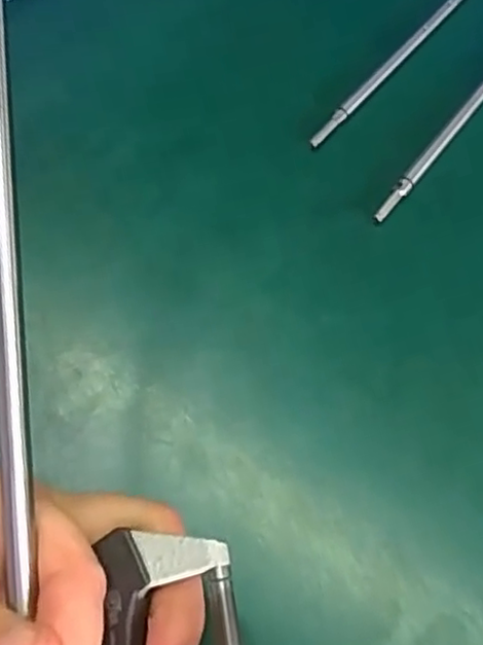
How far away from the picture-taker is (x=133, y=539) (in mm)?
202

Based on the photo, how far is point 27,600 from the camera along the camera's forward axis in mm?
187

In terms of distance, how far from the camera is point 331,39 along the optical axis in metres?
0.458

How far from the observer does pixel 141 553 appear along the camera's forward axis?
0.200 meters

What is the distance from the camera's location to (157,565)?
197 millimetres
